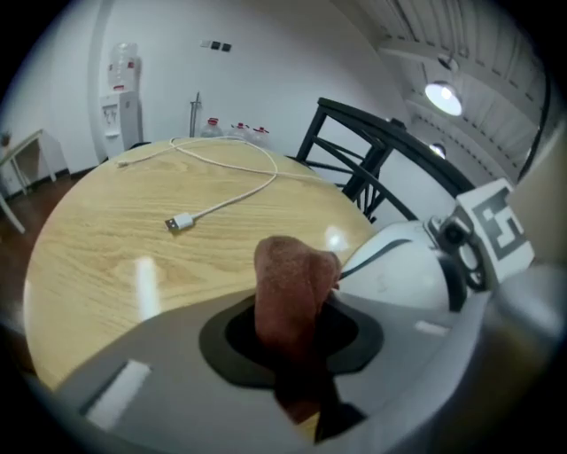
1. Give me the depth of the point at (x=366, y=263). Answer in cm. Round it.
11 centimeters
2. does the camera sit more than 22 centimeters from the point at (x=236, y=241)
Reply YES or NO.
NO
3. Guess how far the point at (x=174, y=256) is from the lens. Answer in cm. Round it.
10 centimeters
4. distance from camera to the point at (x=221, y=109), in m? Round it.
1.08 meters
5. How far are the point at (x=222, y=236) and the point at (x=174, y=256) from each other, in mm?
50 millimeters
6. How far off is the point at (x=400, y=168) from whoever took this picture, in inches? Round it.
100 inches
